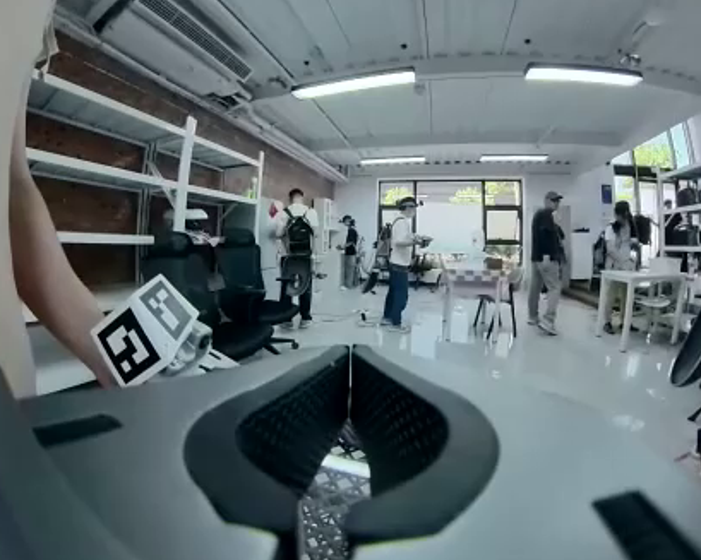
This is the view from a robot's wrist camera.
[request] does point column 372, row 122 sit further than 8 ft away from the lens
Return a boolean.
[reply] true
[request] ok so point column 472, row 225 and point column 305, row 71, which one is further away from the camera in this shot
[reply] point column 472, row 225
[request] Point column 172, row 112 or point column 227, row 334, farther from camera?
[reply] point column 172, row 112
